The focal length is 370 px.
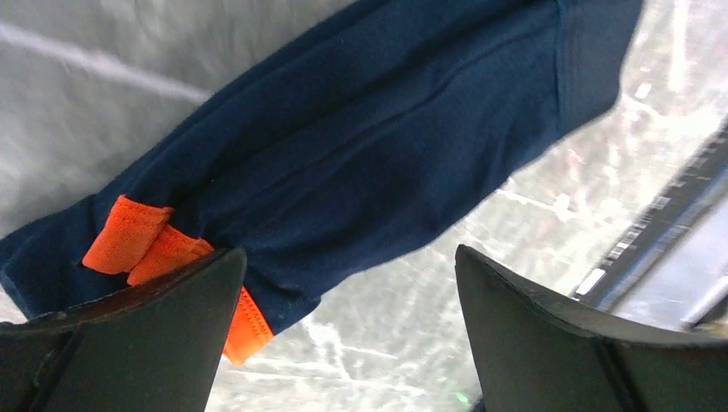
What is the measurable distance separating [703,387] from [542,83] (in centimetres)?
14.2

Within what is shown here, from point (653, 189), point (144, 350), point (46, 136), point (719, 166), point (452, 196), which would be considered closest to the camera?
point (144, 350)

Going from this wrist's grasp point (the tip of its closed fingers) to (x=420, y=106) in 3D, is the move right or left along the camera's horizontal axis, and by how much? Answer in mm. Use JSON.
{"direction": "right", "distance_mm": 28}

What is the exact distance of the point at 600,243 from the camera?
12.32 inches

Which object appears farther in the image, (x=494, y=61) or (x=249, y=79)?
(x=494, y=61)

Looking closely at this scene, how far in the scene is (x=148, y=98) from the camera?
0.11 m

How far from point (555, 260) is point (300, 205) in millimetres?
239

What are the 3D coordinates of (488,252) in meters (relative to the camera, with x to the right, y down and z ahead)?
(0.082, 0.029, 0.242)

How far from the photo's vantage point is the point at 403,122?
14.2 cm

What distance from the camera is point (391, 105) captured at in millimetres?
133

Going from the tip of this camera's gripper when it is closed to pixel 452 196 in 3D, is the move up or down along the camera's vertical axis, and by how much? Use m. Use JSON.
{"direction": "up", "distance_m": 0.023}

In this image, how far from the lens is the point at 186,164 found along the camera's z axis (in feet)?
0.37

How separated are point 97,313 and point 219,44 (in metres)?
0.08

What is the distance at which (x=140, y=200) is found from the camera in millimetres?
111

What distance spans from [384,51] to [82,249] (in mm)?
117

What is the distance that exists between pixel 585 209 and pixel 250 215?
9.59 inches

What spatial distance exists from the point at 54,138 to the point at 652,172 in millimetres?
356

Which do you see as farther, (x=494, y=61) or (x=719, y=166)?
(x=719, y=166)

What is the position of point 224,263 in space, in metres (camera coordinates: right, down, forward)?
(-0.048, 0.019, 0.128)

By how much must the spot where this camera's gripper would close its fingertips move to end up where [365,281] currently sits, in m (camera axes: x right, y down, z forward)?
(0.007, 0.023, 0.053)

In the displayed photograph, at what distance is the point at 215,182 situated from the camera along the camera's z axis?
121mm

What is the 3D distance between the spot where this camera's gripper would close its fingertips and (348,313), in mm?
77

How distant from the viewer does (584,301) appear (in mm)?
375

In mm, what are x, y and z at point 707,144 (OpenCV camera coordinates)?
(277, -51, 294)

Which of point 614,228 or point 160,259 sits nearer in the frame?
point 160,259

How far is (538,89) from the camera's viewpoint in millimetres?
160

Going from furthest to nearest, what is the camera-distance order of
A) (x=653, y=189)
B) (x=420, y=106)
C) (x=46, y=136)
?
(x=653, y=189)
(x=420, y=106)
(x=46, y=136)
